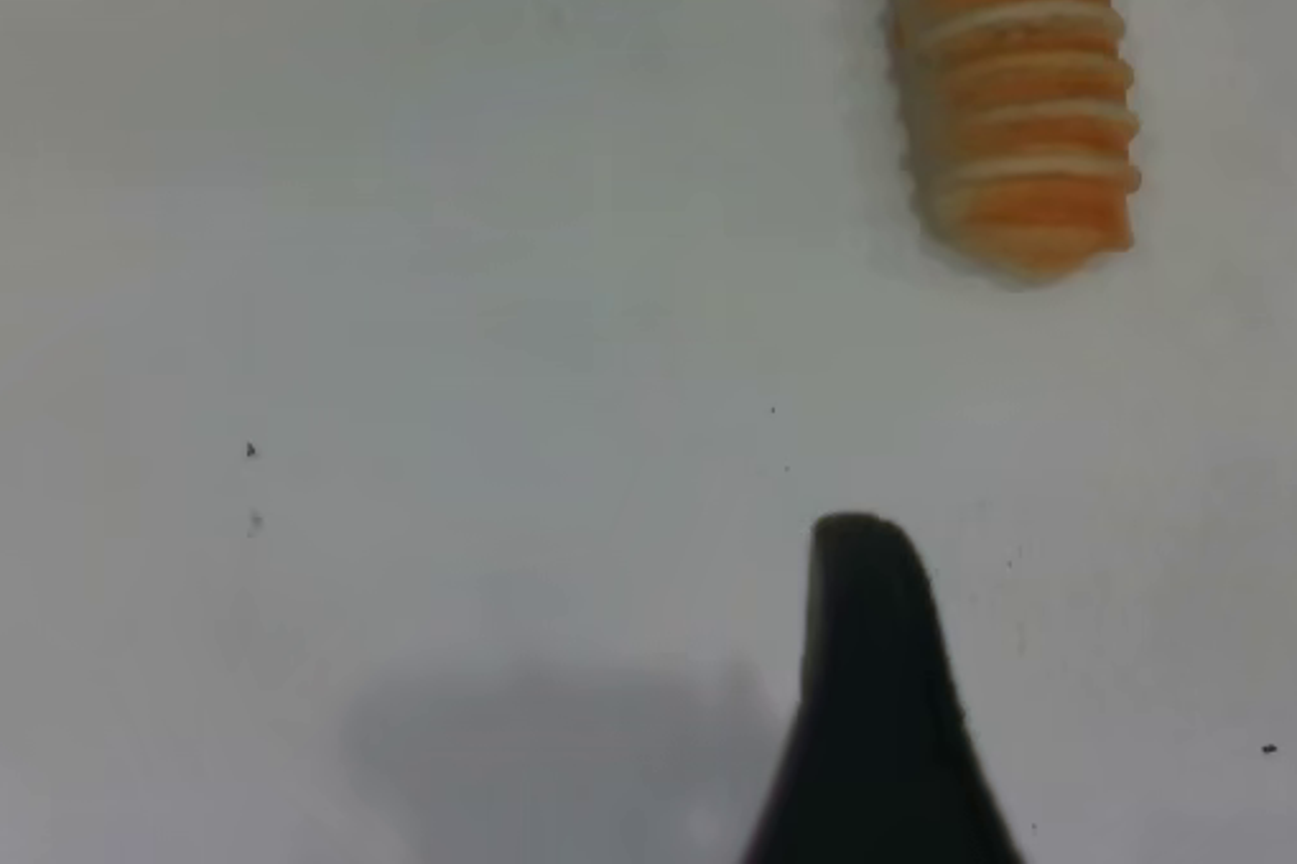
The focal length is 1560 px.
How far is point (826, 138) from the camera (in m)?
0.49
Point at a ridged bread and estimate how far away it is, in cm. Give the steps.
Location: (1007, 34)
Edges: (894, 60), (1123, 23)
Span in the image = √((1123 − 894)² + (60 − 23)²) = 232 px
Physical span ≈ 6.7 cm
Distance = focal length × physical span ÷ span in the image = 1560 × 6.7 ÷ 232 = 45.1 cm
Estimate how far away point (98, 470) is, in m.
0.45
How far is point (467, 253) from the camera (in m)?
0.47
